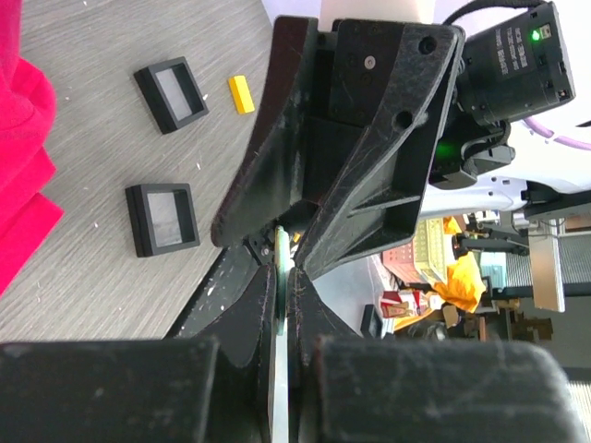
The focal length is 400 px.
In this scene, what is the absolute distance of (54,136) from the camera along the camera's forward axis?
12.79 inches

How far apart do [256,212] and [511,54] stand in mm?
169

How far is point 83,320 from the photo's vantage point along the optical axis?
32.4 centimetres

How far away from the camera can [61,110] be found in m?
0.334

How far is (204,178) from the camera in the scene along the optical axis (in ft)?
1.590

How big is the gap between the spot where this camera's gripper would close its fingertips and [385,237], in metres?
0.074

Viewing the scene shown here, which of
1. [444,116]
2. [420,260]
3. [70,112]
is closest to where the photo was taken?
[444,116]

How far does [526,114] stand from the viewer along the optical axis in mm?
248

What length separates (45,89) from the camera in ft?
0.924

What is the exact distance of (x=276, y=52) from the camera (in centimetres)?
20.4

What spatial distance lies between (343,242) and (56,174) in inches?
10.48

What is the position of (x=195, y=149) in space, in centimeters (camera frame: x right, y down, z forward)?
(-12.1, -8.6, 47.6)

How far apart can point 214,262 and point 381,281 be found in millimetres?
623

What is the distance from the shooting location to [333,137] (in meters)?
0.217

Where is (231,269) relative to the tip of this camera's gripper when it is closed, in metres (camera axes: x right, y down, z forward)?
(-0.075, 0.041, 0.354)

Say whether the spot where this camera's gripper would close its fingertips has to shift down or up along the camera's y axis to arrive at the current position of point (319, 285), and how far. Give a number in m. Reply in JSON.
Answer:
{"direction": "down", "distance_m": 0.094}

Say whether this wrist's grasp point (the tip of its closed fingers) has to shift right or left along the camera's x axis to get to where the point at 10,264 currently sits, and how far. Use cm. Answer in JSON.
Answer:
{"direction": "left", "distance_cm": 19.6}

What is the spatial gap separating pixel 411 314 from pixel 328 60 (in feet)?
2.666

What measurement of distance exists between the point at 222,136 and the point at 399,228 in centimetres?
37.3

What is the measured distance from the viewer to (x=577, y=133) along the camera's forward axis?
1.292 ft

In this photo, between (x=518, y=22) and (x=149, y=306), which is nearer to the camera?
(x=518, y=22)

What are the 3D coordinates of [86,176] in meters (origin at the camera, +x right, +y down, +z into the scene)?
(-0.184, -0.039, 0.345)

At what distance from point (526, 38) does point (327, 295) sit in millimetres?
561

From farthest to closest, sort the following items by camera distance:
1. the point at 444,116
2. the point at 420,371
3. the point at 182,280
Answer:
the point at 182,280 → the point at 444,116 → the point at 420,371

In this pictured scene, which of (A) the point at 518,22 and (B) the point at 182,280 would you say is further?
(B) the point at 182,280

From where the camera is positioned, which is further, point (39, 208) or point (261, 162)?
point (39, 208)

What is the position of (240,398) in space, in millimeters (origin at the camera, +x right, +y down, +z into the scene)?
(-7, 22, 49)
